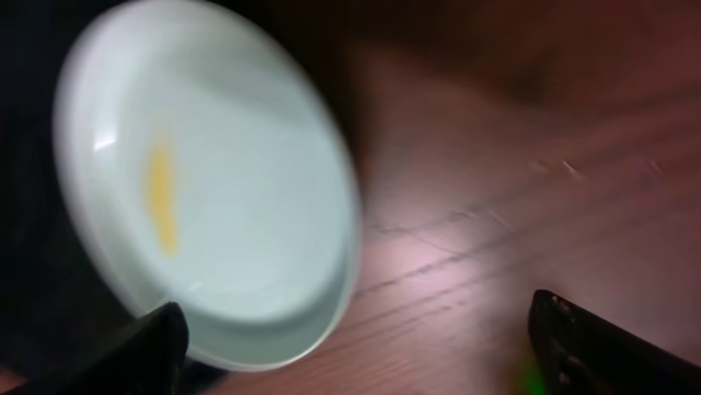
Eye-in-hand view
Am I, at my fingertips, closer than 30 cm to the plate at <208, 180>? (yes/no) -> Yes
